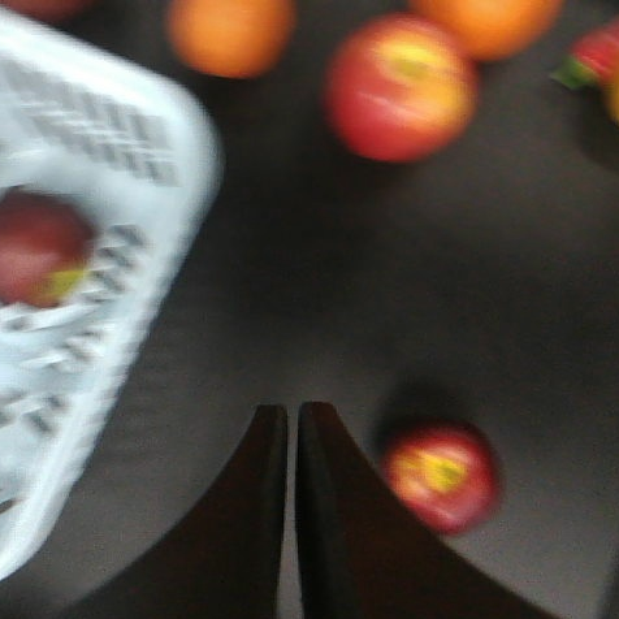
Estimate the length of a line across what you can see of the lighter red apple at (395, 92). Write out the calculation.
Actual size ≈ 9.1 cm
Endpoints: (339, 134), (458, 47)
Apparent size = √((458 − 339)² + (134 − 47)²) = 147 px
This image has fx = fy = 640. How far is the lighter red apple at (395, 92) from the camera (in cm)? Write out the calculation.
Depth = focal length × actual size / apparent size = 640 × 9.1 / 147 = 39.6 cm
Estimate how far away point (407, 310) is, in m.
0.428
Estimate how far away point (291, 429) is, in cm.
10.5
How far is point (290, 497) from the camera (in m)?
0.109
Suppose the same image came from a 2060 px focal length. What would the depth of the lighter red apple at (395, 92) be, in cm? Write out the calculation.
Depth = focal length × actual size / apparent size = 2060 × 9.1 / 147 = 127.5 cm
